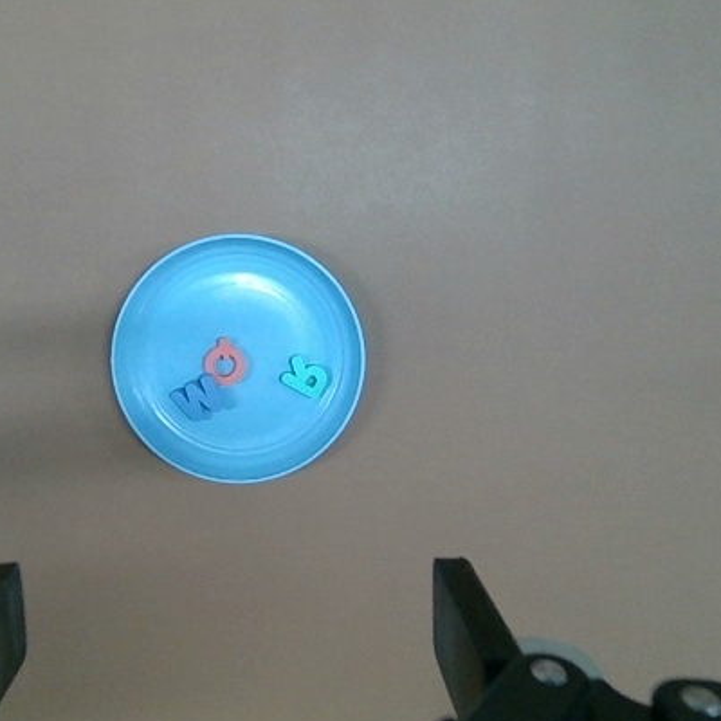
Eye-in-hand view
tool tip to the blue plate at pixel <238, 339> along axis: 0.397 meters
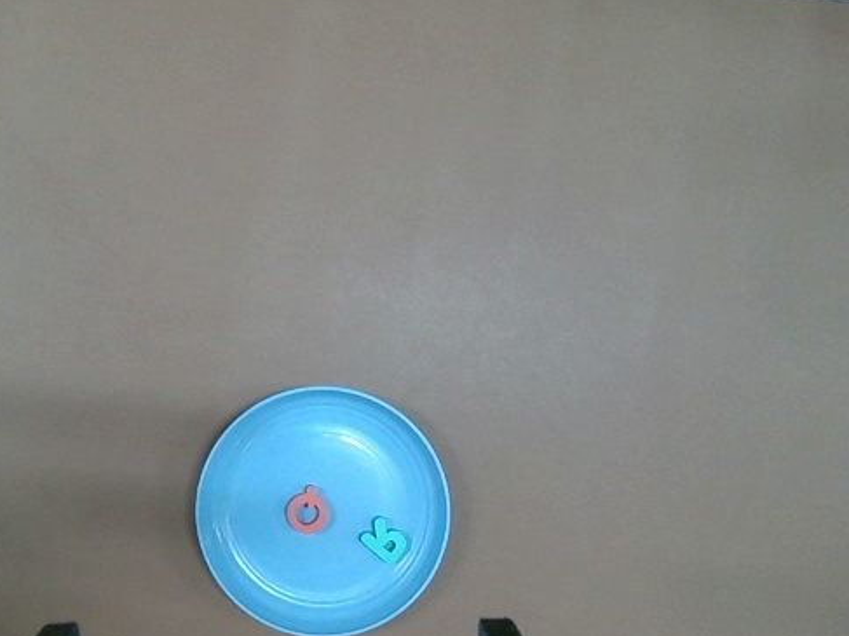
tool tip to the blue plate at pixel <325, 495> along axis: 0.369 meters
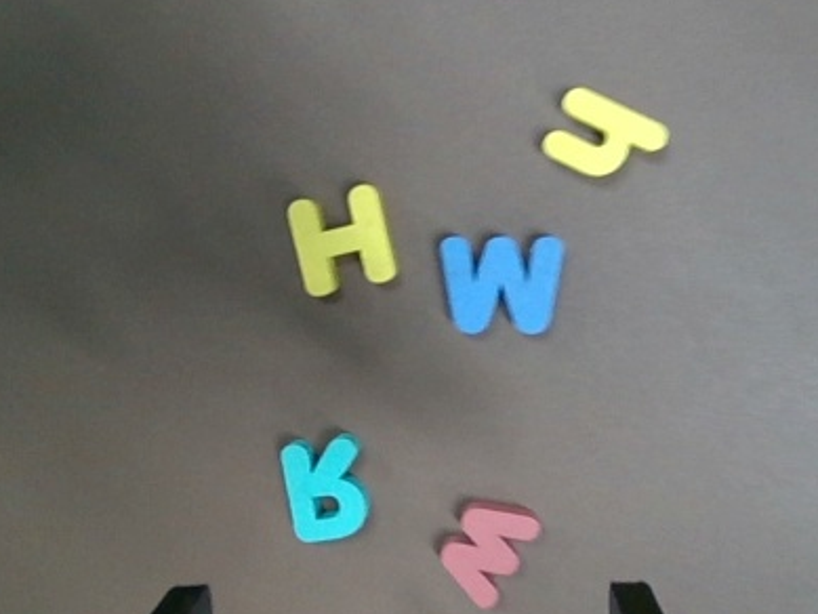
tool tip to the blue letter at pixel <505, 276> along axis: 0.103 meters
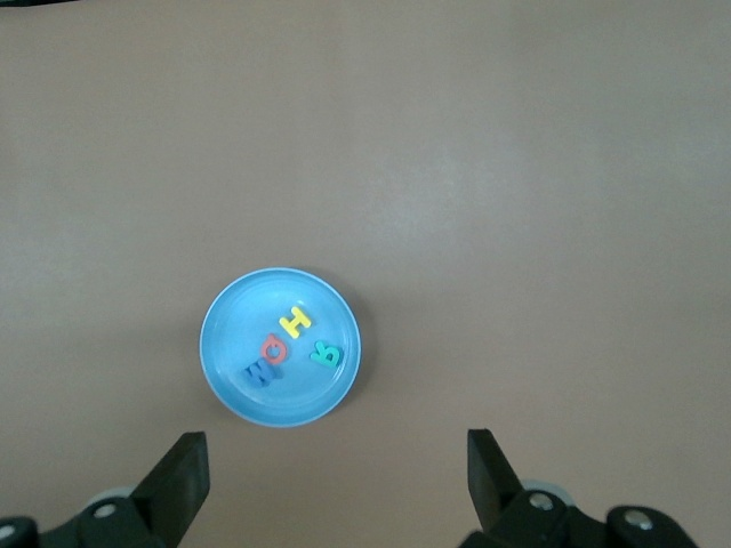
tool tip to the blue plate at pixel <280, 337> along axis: 0.389 meters
